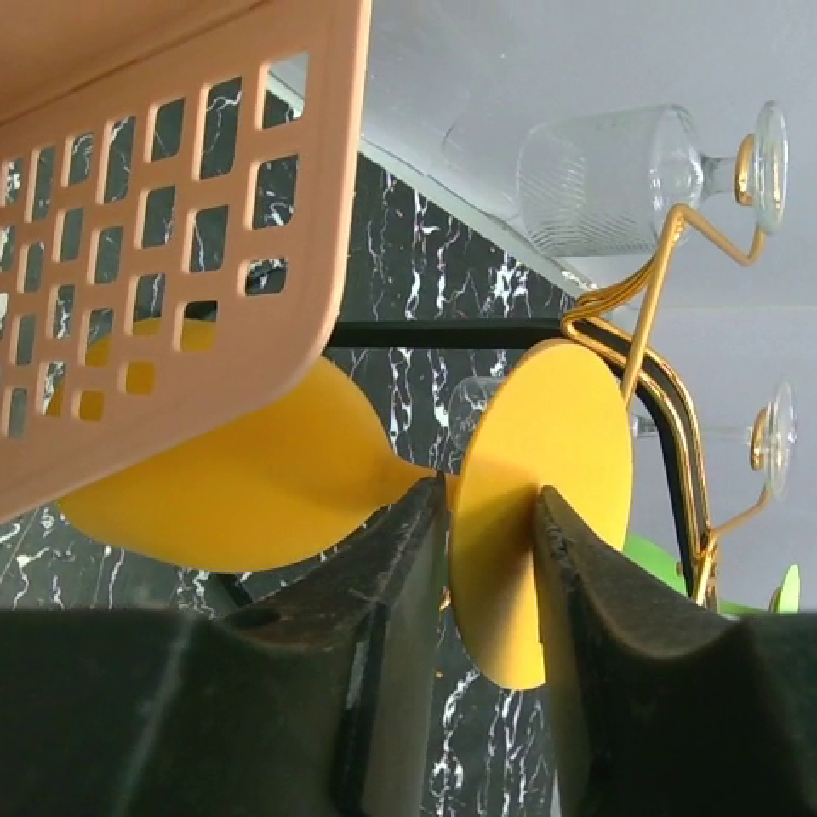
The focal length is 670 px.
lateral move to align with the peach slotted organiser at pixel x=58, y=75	Left: 11.4 centimeters
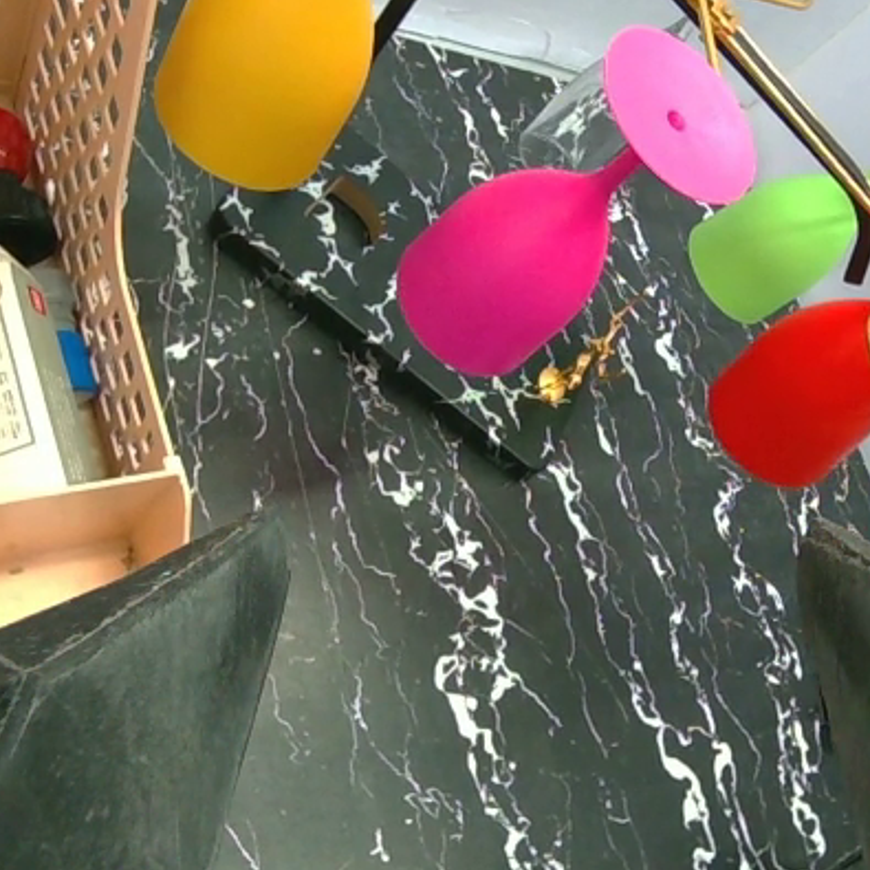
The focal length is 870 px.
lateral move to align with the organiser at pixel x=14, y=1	Left: 25.8 centimeters
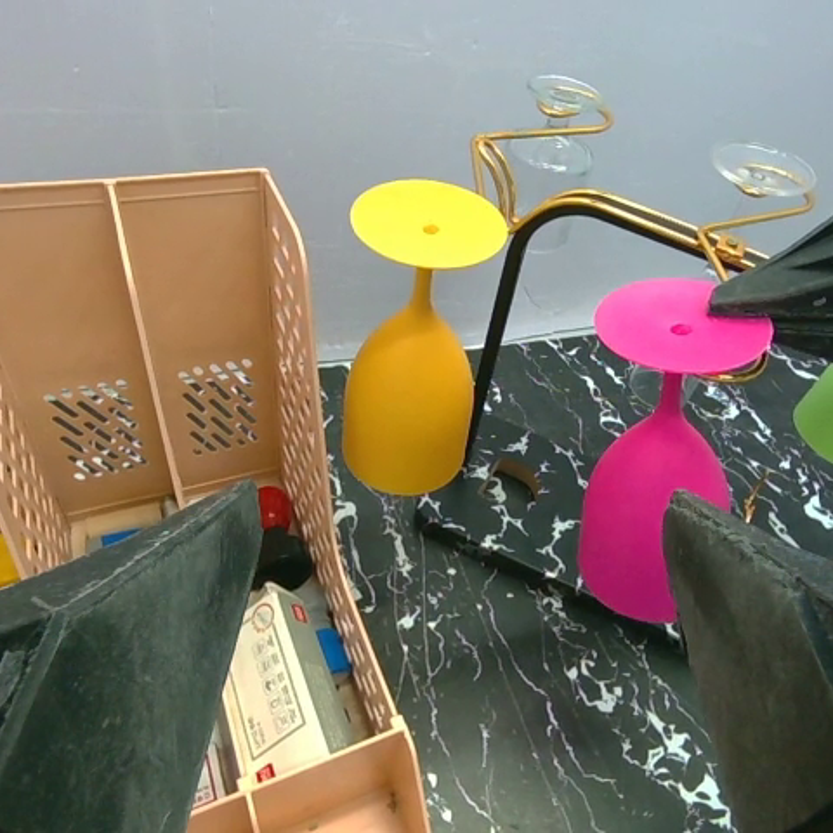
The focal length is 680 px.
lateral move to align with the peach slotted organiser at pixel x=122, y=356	Left: 21.6 centimeters
